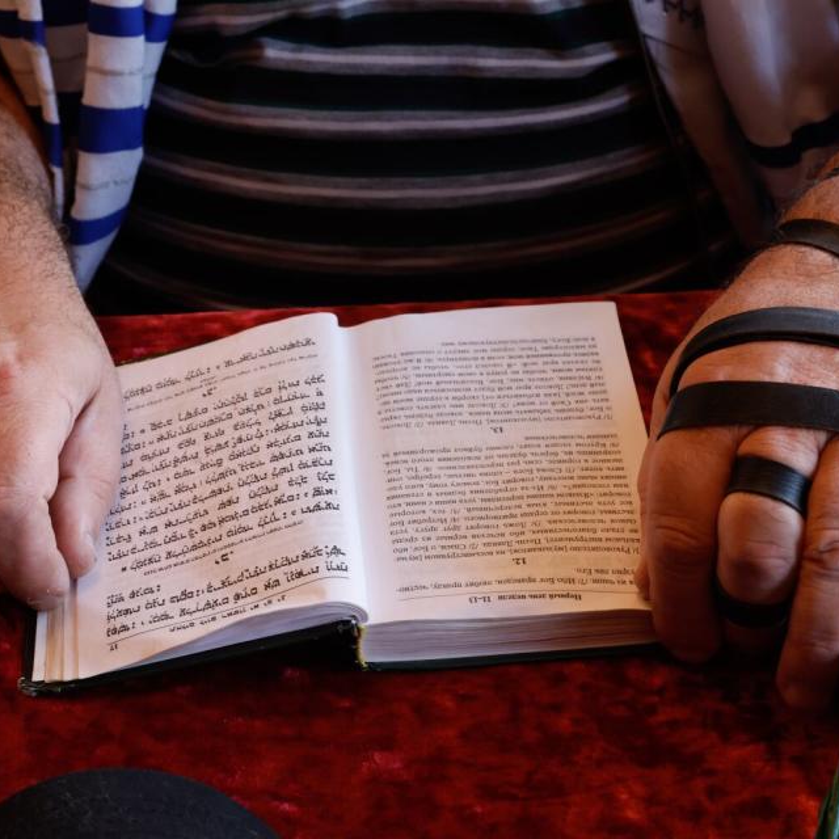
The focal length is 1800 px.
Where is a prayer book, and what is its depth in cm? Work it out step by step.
Location: (366, 497)
Endpoints: (36, 623), (644, 439)
Span in the image = √((644 − 36)² + (623 − 439)²) = 635 px
Real span ≈ 23.3 cm
Distance = focal length × real span ÷ span in the image = 1800 × 23.3 ÷ 635 = 66.0 cm
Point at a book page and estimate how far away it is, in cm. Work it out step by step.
Location: (223, 498)
Endpoints: (95, 674), (331, 315)
Span in the image = √((331 − 95)² + (674 − 315)²) = 430 px
Real span ≈ 15.8 cm
Distance = focal length × real span ÷ span in the image = 1800 × 15.8 ÷ 430 = 66.1 cm
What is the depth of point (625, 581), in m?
0.63
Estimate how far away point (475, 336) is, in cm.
72.9
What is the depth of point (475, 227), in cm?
85.5
